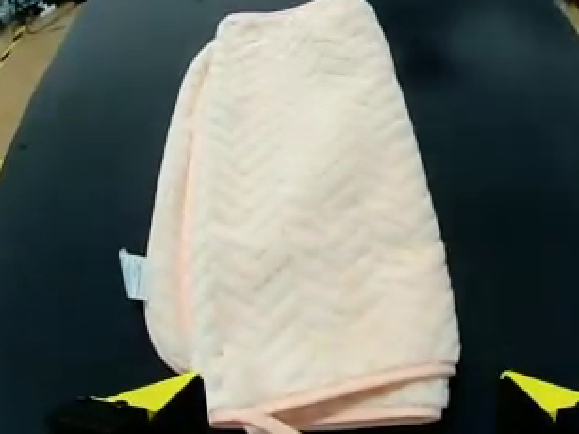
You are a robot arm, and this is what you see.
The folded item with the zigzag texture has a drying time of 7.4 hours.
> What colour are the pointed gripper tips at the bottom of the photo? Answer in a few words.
Bright yellow
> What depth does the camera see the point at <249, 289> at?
The camera is 0.231 m from the point at <249, 289>.
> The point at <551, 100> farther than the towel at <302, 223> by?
Just about 0.080 m.
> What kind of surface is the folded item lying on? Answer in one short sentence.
It is lying on a dark, smooth surface.
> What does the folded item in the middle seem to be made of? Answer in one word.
Fabric
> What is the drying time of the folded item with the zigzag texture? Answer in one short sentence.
Its drying time is 7.4 hours.
